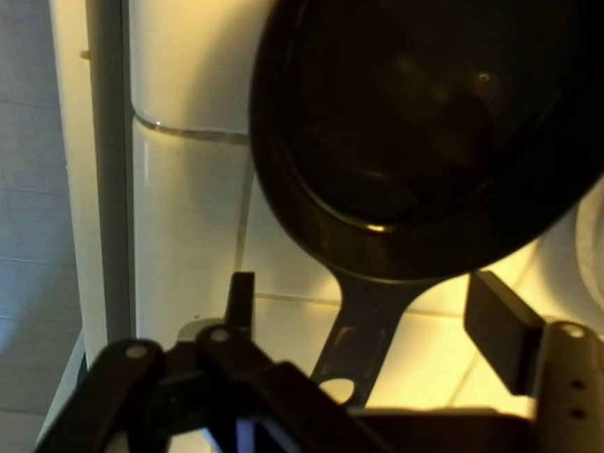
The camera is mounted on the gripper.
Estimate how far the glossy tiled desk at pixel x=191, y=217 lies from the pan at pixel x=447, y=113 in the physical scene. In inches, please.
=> Roughly 3.6 inches in a straight line.
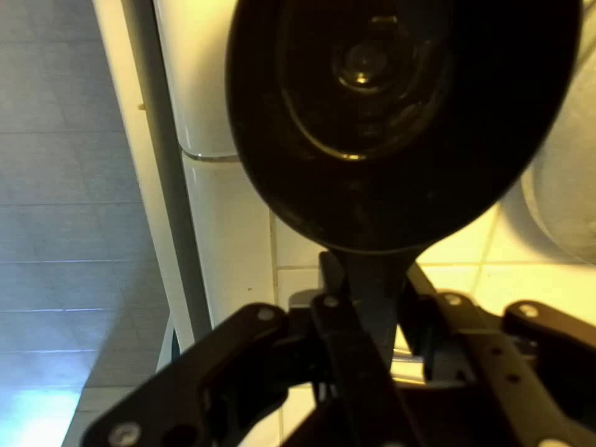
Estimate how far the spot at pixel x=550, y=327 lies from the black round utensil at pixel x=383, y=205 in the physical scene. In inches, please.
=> Roughly 2.5 inches in a straight line.
